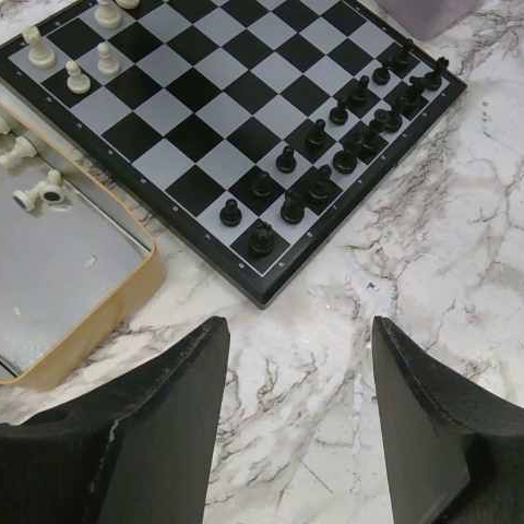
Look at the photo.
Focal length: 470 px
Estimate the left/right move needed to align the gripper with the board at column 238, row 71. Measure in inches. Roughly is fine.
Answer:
Left 2 inches
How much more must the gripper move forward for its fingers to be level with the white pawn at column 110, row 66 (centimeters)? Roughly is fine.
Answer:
27 centimeters
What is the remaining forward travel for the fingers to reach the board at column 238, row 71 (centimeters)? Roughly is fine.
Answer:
29 centimeters
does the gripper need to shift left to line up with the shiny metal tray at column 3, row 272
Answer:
Yes
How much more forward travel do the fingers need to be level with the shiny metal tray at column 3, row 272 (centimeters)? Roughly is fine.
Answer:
12 centimeters
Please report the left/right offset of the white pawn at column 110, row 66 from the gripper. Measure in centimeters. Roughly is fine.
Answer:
Left 15 centimeters
